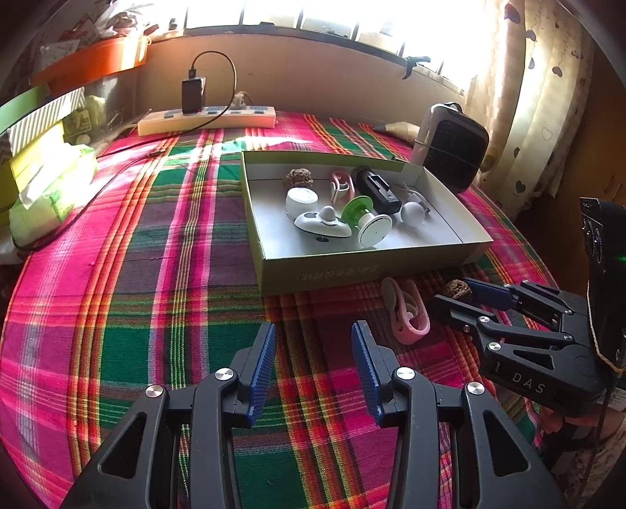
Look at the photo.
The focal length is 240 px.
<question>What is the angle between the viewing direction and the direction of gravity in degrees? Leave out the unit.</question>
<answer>45</answer>
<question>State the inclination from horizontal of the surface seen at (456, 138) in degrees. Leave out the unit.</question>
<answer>86</answer>
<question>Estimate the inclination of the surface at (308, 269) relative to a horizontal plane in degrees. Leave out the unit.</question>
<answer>90</answer>
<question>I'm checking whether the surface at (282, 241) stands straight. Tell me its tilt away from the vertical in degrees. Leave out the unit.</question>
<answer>88</answer>
